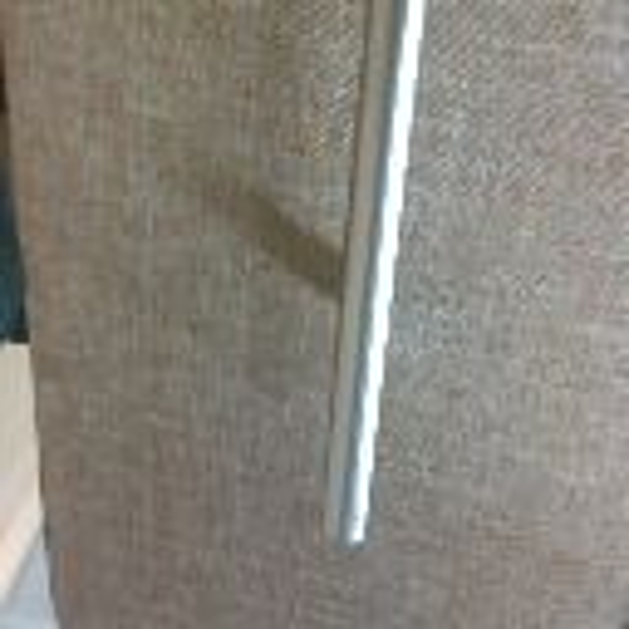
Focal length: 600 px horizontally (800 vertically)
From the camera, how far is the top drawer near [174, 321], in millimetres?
166 mm.
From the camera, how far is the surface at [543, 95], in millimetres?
138 mm.
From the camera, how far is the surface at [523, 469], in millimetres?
163 mm.
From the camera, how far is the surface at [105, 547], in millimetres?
190 mm.
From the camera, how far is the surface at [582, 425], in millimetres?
158 mm.
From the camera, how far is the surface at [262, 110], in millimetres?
147 mm.
